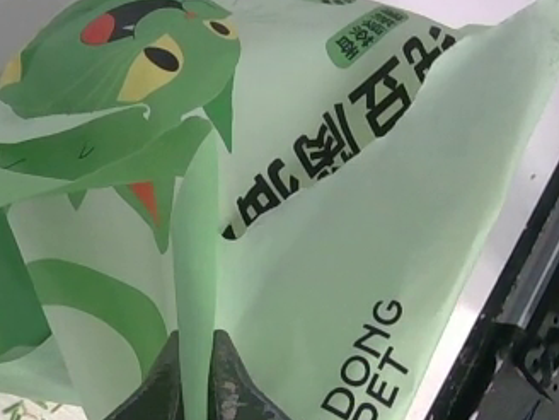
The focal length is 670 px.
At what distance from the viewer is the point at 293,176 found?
0.199 m

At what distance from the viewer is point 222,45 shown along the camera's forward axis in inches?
7.86

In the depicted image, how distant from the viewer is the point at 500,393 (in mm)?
527

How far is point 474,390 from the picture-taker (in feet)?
1.698

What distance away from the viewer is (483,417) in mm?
515

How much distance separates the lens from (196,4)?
21.2cm

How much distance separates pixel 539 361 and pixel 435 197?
426mm

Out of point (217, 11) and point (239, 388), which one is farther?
point (217, 11)

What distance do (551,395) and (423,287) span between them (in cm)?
46.6

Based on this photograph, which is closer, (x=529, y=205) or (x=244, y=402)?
(x=244, y=402)

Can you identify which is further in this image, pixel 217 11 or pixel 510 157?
pixel 217 11

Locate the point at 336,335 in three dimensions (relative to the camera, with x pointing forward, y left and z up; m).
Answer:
(0.154, -0.013, -0.029)

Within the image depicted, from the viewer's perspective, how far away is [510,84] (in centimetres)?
20.3

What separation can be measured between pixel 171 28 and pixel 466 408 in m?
0.412

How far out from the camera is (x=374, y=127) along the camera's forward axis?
219mm

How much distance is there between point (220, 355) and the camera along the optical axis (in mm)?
120

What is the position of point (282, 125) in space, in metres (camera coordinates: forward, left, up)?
(0.200, 0.000, 0.025)

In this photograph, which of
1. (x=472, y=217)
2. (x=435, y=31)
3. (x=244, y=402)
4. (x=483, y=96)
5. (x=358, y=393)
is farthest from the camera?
(x=435, y=31)

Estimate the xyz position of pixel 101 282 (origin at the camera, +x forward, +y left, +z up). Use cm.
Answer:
(16.0, 4.4, -1.8)

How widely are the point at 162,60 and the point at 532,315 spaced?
444 millimetres

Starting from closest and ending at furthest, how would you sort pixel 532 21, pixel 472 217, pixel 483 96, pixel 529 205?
pixel 472 217 → pixel 483 96 → pixel 532 21 → pixel 529 205

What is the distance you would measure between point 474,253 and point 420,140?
0.036 meters
